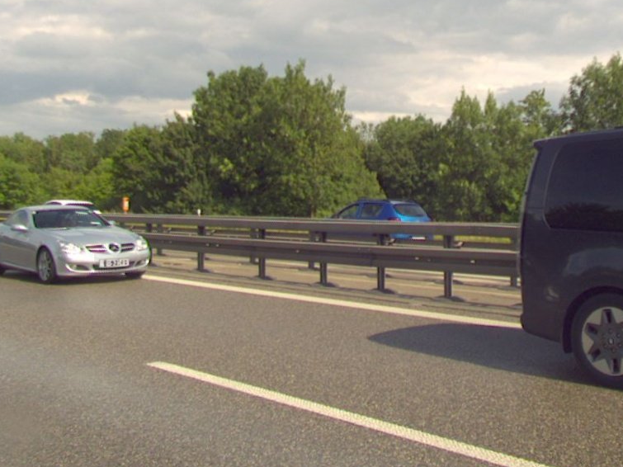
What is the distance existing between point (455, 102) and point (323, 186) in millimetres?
13320

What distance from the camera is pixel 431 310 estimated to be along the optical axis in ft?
33.5

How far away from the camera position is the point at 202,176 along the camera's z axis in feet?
205

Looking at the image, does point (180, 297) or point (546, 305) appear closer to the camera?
point (546, 305)

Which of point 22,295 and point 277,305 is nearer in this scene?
point 277,305

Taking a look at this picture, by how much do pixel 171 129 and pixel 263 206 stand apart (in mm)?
12102

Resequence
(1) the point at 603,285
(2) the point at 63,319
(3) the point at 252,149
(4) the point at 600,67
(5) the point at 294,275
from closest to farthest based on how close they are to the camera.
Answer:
(1) the point at 603,285
(2) the point at 63,319
(5) the point at 294,275
(4) the point at 600,67
(3) the point at 252,149

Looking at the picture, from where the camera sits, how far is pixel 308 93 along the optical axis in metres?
54.5

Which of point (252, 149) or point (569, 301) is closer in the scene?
point (569, 301)

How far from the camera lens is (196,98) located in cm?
6395

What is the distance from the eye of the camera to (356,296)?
12081mm

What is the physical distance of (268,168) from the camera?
61.4 m

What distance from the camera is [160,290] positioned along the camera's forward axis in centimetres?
1323

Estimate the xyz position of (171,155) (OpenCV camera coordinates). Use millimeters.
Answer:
(-10333, -5682, 61830)

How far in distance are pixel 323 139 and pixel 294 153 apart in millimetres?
3399

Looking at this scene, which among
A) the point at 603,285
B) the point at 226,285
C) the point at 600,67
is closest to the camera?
the point at 603,285

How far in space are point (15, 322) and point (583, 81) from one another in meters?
37.0

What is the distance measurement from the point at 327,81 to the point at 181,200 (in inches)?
595

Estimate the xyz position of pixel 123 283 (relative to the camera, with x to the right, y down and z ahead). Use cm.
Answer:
(-317, 81, 1434)

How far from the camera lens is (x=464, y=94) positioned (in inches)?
1697

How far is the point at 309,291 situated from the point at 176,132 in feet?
170

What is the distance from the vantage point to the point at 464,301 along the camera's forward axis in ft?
37.0

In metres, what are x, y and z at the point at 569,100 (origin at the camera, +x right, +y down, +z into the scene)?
(14.06, -7.04, 43.61)
